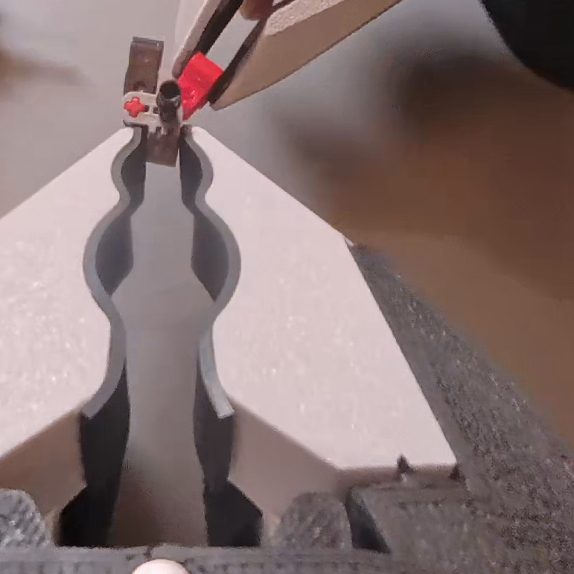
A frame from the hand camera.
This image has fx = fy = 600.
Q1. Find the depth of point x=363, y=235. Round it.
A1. About 8 in from the camera.

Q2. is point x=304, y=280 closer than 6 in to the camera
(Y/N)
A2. Y

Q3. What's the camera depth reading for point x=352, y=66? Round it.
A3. Maybe 9 in.

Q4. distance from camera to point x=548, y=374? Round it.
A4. Estimated at 9 in.

